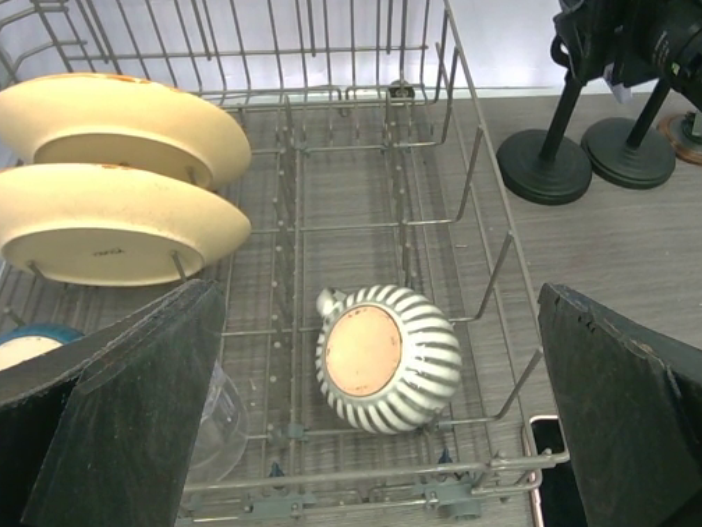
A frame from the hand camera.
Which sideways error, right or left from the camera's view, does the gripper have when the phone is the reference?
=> Left.
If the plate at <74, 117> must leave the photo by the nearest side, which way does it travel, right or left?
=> Left.
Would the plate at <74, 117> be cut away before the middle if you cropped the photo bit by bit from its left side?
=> Yes.
